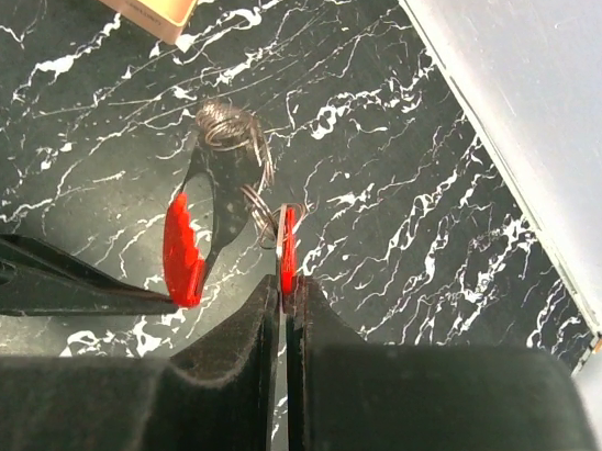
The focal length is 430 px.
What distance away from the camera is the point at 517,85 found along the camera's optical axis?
0.516 m

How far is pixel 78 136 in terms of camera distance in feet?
1.206

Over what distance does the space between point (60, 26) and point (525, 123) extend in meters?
0.519

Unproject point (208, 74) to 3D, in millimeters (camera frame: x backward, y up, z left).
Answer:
(-416, 144, 88)

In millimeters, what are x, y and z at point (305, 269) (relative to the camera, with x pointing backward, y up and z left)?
(-456, -46, -5)

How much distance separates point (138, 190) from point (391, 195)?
276 millimetres

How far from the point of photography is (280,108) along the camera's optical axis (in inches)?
17.59

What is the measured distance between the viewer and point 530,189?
595 mm

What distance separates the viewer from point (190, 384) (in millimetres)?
43

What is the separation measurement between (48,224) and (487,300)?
513 millimetres

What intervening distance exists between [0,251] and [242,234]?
25.8 centimetres

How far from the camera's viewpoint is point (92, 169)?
372 millimetres

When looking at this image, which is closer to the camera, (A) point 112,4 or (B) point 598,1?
(A) point 112,4

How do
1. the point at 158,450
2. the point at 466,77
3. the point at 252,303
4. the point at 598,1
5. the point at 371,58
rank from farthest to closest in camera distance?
the point at 466,77 → the point at 371,58 → the point at 598,1 → the point at 252,303 → the point at 158,450

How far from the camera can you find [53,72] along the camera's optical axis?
361mm

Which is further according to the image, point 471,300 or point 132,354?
point 471,300

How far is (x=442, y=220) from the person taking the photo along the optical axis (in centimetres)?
53.7

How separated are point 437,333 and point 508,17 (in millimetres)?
374

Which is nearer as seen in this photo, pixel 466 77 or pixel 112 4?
pixel 112 4

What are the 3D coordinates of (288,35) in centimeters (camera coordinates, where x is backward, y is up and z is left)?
(-45.2, 19.7, 1.3)

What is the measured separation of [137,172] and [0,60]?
131 mm

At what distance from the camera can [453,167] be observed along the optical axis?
546mm

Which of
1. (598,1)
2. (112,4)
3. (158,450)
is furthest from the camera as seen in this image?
(598,1)
